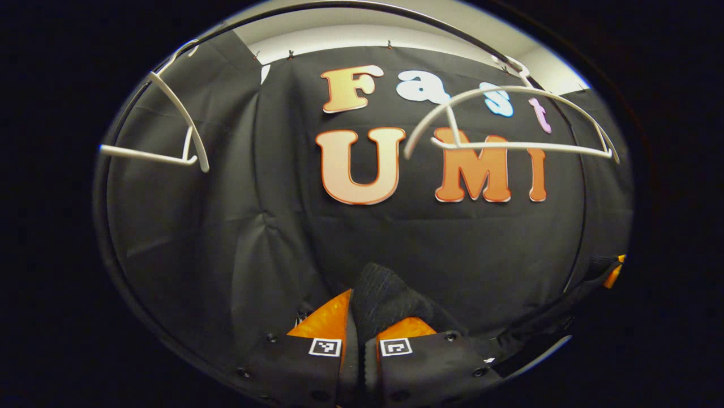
Please report the distance between the lens and the point at <389, 75>. (Unit: cm) From the lens, the point at <389, 75> is about 61.6 cm away.
Length of the straight line joining the point at <270, 183> and the point at <513, 236> (cm)? The point at <513, 236> lies at a distance from the point at <270, 183> of about 104.4 cm.
Please compare the point at <215, 239> and the point at <404, 91> and say which is nearer to the camera. Of the point at <215, 239> and the point at <404, 91>, the shallower in depth is the point at <215, 239>.
What's the straight distance from the point at <404, 91> over to the point at <215, 239> (cm)? The point at <404, 91> and the point at <215, 239> sit about 97.0 cm from each other.
Let me know the depth of the point at <219, 129>. (Unit: cm) The point at <219, 129> has a depth from the camera of 46.2 cm.
